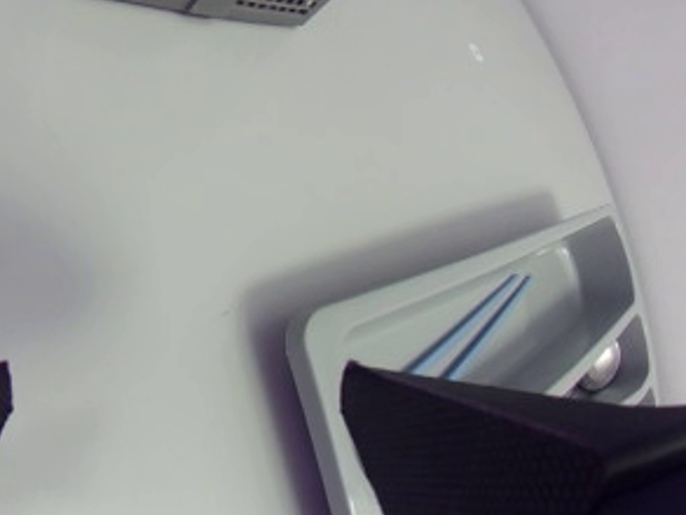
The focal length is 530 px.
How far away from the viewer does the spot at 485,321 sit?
approximately 331 mm
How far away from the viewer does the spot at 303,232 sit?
approximately 249 mm
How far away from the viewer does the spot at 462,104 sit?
approximately 404 mm
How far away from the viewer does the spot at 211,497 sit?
approximately 183 mm
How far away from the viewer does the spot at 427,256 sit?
approximately 310 mm
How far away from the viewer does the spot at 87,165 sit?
approximately 184 mm
